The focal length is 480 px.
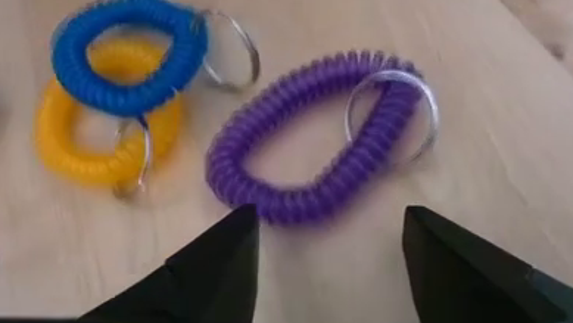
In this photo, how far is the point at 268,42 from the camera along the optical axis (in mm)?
142

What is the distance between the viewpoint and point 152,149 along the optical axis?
0.130 m

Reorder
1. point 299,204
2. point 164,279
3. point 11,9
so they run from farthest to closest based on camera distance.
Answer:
point 11,9 > point 299,204 > point 164,279

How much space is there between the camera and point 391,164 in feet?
0.387

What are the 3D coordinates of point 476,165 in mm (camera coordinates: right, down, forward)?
(45, 1, 113)

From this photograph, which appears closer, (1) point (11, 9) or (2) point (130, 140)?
(2) point (130, 140)

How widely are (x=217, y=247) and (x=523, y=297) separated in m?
0.048

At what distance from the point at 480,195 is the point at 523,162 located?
0.042 feet

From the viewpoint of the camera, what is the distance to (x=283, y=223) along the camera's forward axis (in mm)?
115

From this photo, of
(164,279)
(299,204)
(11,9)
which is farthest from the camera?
(11,9)

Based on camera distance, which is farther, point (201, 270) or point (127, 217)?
point (127, 217)

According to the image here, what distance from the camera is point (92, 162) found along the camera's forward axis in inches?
5.22

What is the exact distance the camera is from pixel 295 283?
11.3cm

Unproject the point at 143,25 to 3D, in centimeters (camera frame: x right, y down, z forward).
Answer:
(-4.4, -4.2, 14.6)

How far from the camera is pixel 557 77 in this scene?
0.380 feet

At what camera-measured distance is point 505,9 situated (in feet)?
0.414

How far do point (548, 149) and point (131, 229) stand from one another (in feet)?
0.351

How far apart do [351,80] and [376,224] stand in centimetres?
3.8

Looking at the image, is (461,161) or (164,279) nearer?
(164,279)

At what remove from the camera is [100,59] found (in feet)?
0.471

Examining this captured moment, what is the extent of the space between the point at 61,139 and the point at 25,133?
0.024 metres

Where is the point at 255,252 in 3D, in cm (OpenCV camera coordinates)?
(-0.6, 1.8, 9.4)

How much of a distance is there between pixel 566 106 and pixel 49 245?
14.1 cm
